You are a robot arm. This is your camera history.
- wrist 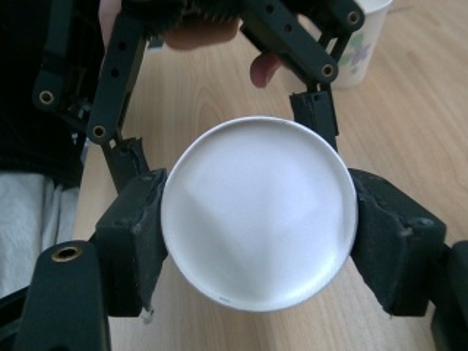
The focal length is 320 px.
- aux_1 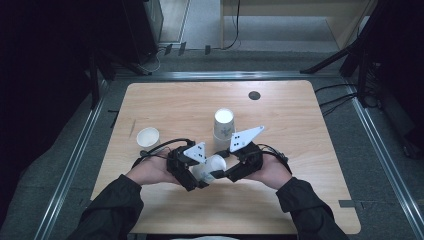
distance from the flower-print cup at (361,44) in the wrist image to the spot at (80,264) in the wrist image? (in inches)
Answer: ~11.3in
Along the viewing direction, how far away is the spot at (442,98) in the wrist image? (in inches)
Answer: ~11.4in
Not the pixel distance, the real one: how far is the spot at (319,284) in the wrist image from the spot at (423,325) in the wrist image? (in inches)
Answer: ~5.6in
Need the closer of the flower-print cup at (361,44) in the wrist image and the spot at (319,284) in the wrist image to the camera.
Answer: the spot at (319,284) in the wrist image
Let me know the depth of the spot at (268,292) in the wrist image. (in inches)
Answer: ~3.4in
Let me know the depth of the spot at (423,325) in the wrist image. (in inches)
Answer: ~7.2in
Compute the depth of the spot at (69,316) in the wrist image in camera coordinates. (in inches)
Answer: ~2.0in
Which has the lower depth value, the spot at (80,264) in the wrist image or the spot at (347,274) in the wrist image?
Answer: the spot at (80,264) in the wrist image
